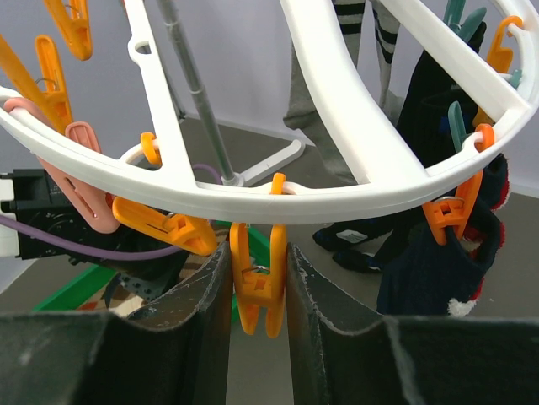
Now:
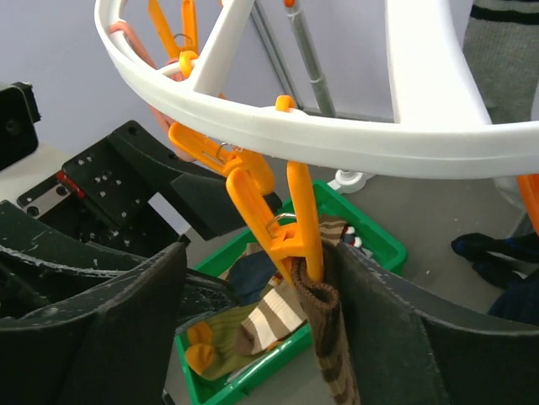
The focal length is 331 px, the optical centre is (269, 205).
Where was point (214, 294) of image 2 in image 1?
moved
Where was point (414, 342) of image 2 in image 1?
on the gripper
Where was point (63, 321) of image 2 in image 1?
on the gripper
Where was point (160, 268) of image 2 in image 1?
on the gripper
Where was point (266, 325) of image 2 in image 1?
hidden
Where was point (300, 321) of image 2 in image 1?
hidden
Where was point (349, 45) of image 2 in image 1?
[228, 59]
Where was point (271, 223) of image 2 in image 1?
moved
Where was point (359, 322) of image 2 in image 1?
on the gripper
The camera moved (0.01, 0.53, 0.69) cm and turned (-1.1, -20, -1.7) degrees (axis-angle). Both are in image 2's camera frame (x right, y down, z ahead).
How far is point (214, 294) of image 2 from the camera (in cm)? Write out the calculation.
Match in image 1: it moved, so can't triangulate
Depth by eye ≈ 15.0 cm
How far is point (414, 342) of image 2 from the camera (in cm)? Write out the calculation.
Match in image 1: it moves with the camera, so can't triangulate
Depth by eye ≈ 7.3 cm
